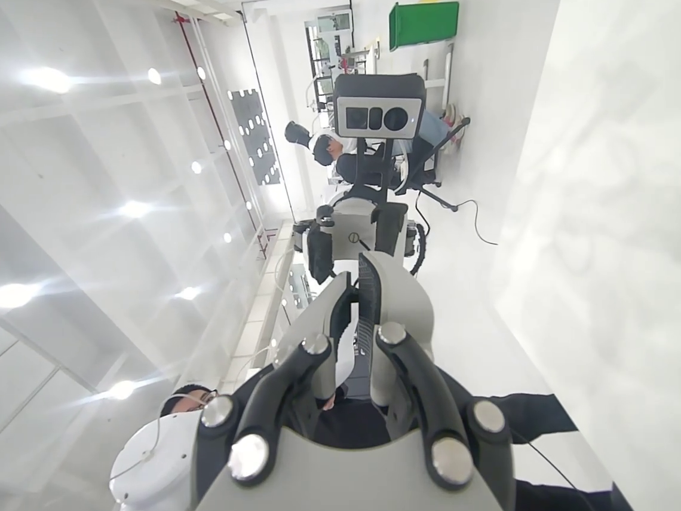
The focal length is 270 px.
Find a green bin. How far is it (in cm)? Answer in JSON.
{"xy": [422, 24], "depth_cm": 191.4}
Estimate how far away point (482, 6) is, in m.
1.61
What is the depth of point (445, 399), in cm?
6.8
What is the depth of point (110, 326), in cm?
356.8
